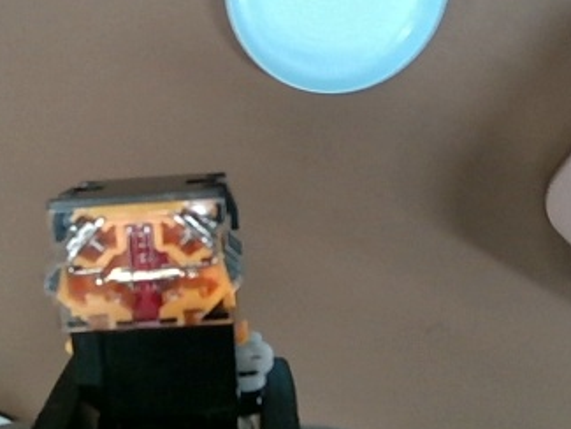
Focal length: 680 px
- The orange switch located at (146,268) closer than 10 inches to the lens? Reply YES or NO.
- YES
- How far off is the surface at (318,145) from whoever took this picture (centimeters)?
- 63.4 centimeters
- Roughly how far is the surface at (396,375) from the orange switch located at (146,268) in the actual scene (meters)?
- 0.668 meters
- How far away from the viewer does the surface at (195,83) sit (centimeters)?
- 59.2 centimeters
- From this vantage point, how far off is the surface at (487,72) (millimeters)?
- 630 millimeters
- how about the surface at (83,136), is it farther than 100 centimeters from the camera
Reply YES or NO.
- NO
